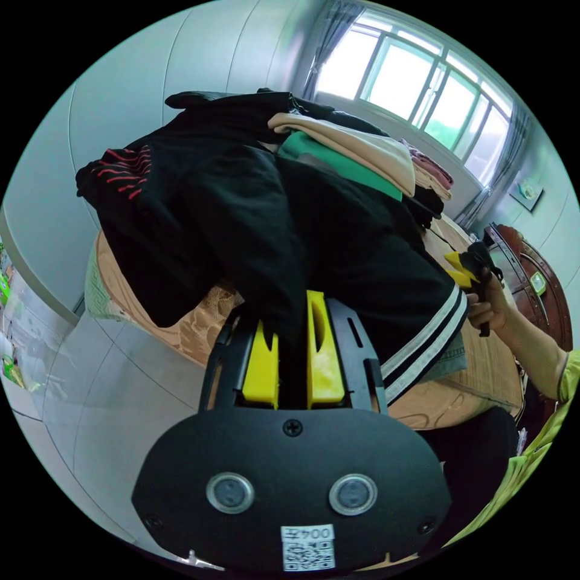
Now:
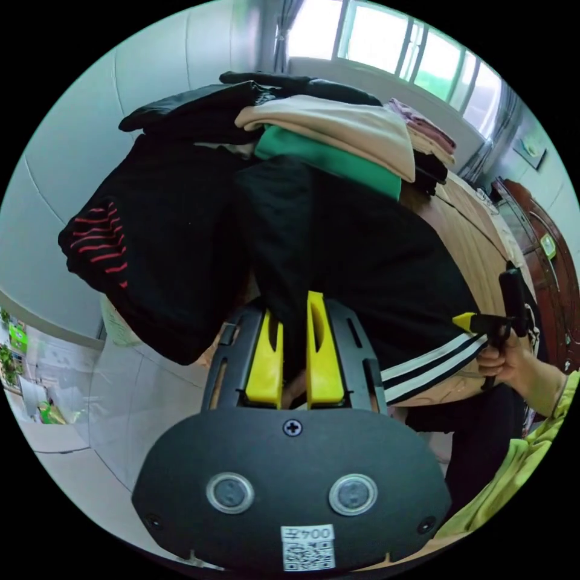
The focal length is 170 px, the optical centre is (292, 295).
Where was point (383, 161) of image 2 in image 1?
[389, 175]
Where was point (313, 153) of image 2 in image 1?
[330, 159]
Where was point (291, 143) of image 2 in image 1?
[313, 148]
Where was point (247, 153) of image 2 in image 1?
[272, 150]
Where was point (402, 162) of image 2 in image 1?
[404, 179]
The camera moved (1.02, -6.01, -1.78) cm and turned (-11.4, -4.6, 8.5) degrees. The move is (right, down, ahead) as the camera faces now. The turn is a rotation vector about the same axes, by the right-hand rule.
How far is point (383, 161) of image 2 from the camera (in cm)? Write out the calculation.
In image 1: (389, 175)
Lens distortion: too large to triangulate
Estimated depth ≈ 15.7 cm
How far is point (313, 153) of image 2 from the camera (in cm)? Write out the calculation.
In image 1: (330, 159)
Lens distortion: too large to triangulate
Estimated depth ≈ 16.5 cm
